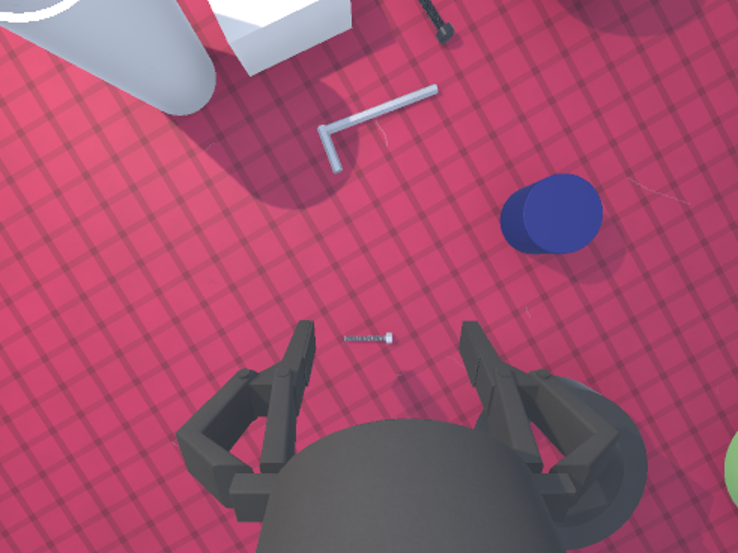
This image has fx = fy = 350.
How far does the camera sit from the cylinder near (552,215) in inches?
Around 8.1 inches

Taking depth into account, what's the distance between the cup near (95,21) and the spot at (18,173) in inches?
Around 6.5 inches

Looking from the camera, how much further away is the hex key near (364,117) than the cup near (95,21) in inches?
Around 3.8 inches

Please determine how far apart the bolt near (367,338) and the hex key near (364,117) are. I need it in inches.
Around 5.8 inches

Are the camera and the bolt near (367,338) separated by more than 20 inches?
No

